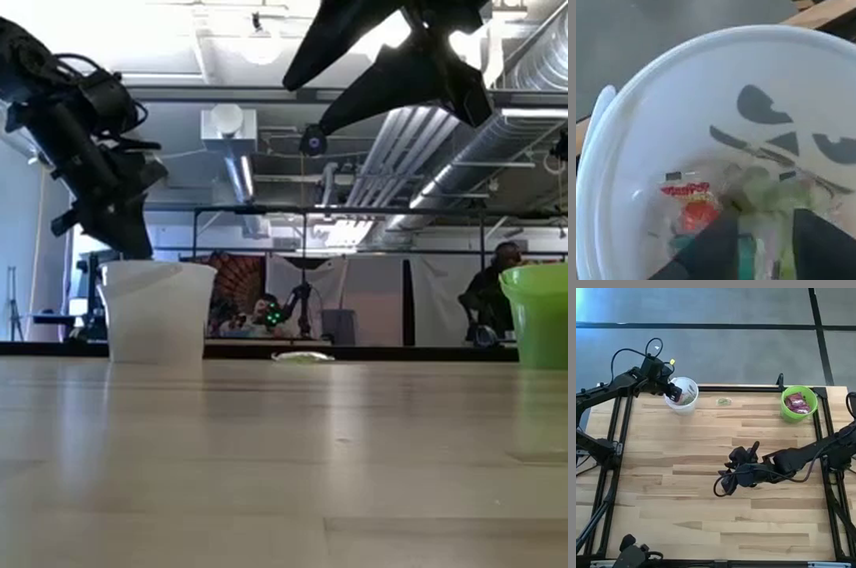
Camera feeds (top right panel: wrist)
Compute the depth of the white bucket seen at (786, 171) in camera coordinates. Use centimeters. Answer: 22.3 centimeters
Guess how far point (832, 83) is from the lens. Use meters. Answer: 0.170 meters
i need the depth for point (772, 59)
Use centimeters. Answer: 16.3 centimeters
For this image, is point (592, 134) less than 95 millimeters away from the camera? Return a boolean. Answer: False
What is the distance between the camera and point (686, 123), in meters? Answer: 0.184 meters
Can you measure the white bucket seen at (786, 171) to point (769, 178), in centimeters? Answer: 1.1 centimeters
